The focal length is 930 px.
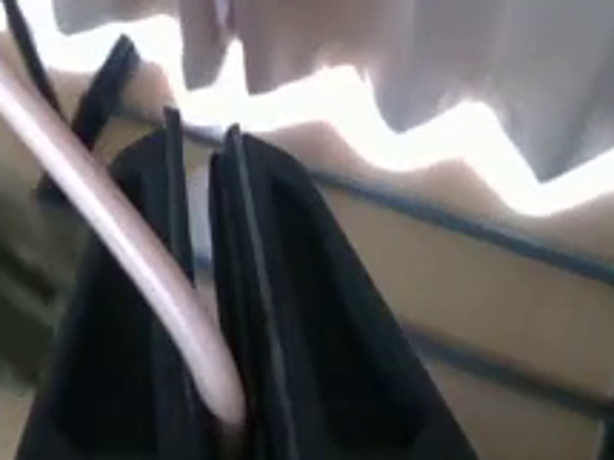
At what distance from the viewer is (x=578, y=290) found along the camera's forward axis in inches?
46.37

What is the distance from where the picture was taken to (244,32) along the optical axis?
1.12m

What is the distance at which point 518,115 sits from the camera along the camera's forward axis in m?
1.15

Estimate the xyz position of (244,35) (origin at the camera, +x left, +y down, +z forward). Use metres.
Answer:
(0.076, -0.235, 1.125)

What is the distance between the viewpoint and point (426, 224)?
1.21 metres

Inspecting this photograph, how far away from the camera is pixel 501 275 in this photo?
3.891ft

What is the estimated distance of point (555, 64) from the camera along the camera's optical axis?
101.7 centimetres

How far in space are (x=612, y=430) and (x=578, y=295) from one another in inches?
6.31

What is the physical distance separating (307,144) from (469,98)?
213 millimetres

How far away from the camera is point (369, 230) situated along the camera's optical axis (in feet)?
3.96

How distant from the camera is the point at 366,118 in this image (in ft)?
4.06

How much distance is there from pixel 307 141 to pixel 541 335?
0.37m

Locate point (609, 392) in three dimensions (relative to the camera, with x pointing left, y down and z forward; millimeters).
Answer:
(-335, 183, 1132)

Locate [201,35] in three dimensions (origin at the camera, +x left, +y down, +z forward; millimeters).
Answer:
(130, -240, 1140)

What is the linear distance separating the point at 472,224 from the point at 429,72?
0.21 m

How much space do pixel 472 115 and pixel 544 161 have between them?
103 mm

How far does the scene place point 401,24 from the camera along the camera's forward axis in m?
1.01
